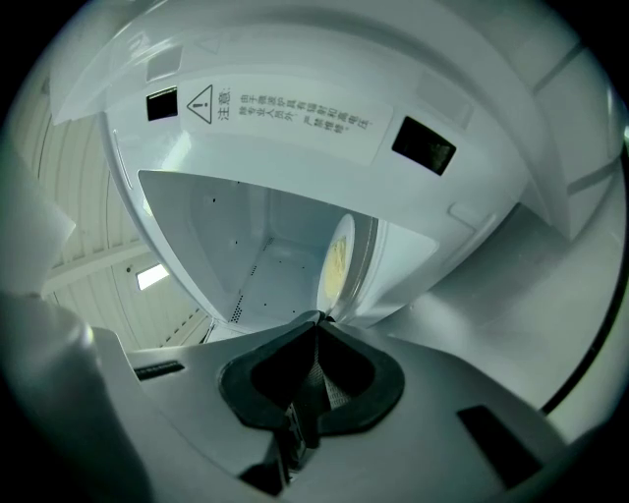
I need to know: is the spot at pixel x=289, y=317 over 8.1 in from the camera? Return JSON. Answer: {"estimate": true}
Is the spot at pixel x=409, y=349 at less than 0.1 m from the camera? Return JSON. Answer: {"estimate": true}
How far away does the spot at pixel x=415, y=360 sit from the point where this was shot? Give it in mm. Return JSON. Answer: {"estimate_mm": 55}
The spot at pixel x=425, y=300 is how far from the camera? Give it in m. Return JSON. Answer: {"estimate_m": 0.113}
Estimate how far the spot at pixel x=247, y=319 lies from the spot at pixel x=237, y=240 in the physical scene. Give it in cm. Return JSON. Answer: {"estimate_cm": 14.8}
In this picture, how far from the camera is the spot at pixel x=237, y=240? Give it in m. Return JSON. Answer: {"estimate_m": 0.247}
